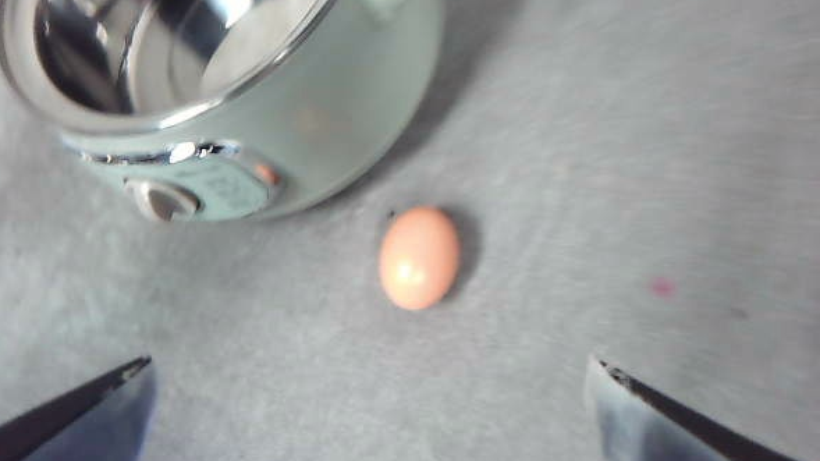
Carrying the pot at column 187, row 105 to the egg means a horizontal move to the right in the frame.
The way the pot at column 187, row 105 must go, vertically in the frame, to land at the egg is down.
